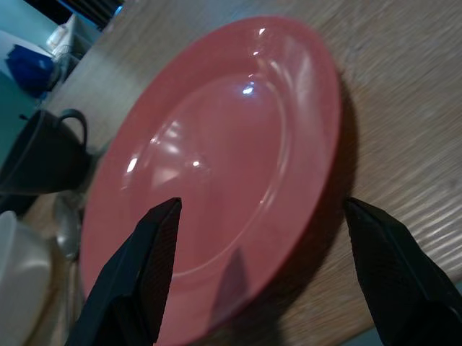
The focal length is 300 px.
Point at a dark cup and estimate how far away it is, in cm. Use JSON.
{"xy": [47, 161], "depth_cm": 28.6}
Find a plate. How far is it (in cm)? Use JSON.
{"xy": [232, 132], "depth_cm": 17.3}
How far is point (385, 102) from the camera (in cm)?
11.9
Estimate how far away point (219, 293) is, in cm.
11.8
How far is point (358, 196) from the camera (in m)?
0.112
